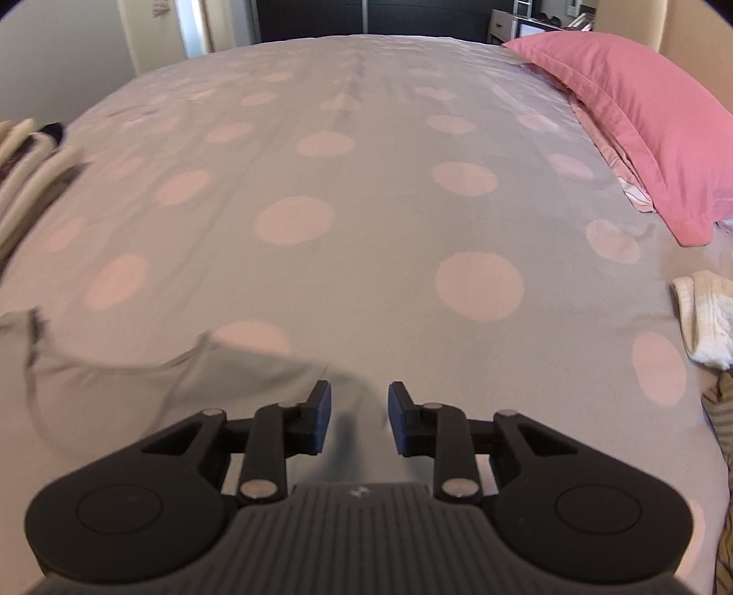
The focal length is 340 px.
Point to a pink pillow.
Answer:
(642, 119)

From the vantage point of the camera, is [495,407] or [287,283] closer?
[495,407]

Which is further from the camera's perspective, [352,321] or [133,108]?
[133,108]

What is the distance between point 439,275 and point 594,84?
589 mm

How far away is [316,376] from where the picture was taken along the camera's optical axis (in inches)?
8.27

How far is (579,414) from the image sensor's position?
0.612ft

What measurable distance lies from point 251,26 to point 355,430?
2352 millimetres

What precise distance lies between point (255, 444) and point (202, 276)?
0.738ft

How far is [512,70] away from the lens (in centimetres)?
65.7

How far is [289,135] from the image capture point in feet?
1.330

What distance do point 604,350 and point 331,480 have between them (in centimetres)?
21.5

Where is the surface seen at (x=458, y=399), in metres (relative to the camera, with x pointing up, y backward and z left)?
(-0.055, -0.199, -0.059)

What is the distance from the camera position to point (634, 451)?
0.543ft

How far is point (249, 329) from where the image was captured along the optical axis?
23.2 cm

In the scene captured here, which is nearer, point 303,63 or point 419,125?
point 419,125

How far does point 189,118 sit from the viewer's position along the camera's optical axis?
1.604 feet

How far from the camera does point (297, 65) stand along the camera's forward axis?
0.650 meters

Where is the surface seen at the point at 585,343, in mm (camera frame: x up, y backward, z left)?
(-25, -218, -167)
